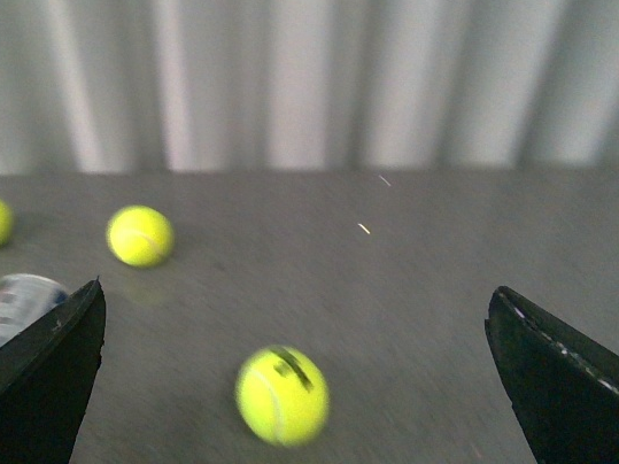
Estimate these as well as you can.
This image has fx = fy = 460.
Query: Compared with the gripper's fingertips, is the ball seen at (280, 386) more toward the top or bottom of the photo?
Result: The ball seen at (280, 386) is closer to the bottom edge than the gripper's fingertips.
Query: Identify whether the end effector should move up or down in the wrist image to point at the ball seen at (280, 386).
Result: From the wrist cam's viewpoint, getting the tool on the ball seen at (280, 386) means going down.
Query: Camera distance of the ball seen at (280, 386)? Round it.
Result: In this image, the depth of the ball seen at (280, 386) is roughly 33 cm.
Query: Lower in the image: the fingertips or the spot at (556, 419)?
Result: The spot at (556, 419) is lower in the image.
